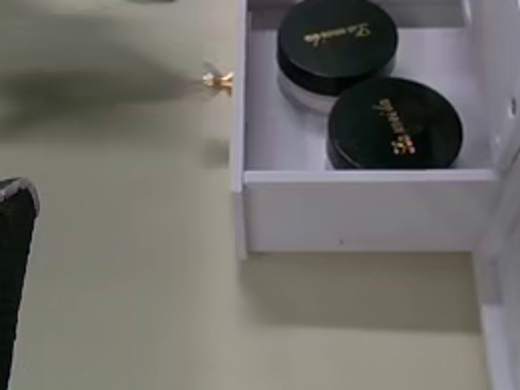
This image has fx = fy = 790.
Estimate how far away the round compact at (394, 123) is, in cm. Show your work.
Physical size ≈ 5.0 cm
Edges: (329, 123), (461, 123)
Apparent size = 461 − 329 = 132 px
Depth = focal length × physical size ÷ apparent size = 790 × 5.0 ÷ 132 = 29.9 cm
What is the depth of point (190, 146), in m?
0.338
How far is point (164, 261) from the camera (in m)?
0.301
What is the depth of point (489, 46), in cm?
28.3
